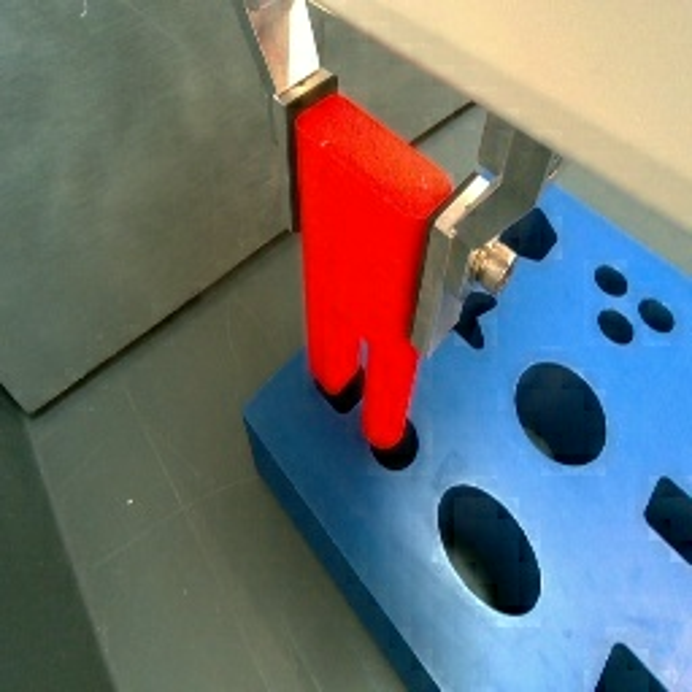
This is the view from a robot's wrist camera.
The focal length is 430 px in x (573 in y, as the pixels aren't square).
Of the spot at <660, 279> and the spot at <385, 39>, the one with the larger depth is the spot at <660, 279>.
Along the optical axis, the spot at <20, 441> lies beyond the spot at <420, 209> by 0.123 m.
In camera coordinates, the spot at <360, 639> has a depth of 0.199 m.
